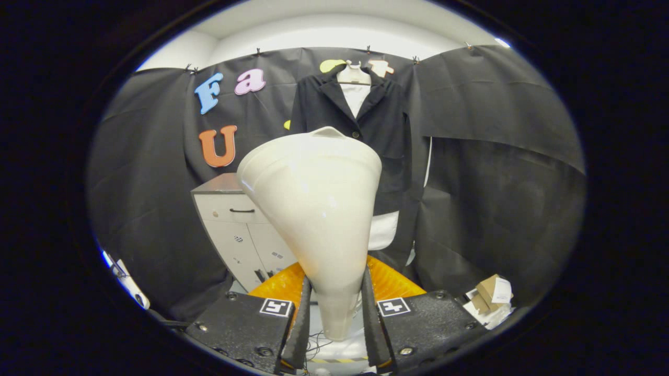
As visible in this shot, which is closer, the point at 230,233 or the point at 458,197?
the point at 230,233

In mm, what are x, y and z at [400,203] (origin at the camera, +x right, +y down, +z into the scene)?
(235, 59, 621)

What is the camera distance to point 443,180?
95.3 cm

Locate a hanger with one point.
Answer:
(354, 74)

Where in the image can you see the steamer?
(313, 209)

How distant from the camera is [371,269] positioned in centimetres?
11.4

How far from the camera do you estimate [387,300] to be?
0.068 m

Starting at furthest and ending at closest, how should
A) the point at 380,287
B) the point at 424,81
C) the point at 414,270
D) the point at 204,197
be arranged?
1. the point at 414,270
2. the point at 424,81
3. the point at 204,197
4. the point at 380,287

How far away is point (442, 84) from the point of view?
2.171 feet

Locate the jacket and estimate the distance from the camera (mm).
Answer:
(387, 136), 542 mm

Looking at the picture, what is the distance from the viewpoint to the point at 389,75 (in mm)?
871

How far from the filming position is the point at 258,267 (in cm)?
69.0

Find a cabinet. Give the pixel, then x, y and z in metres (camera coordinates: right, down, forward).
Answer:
(235, 230), at (-0.432, 0.191, 0.584)

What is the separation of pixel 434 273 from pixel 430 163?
0.935m

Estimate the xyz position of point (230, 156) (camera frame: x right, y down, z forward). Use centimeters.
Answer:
(-67.5, -24.0, 86.8)

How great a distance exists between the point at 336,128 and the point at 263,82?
2.390ft

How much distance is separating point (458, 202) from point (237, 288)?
1.707 metres

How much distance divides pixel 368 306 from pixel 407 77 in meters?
1.407

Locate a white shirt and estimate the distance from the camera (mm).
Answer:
(356,96), 511 mm

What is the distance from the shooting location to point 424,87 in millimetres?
833

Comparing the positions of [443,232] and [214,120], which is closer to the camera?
[214,120]

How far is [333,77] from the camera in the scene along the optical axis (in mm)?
475
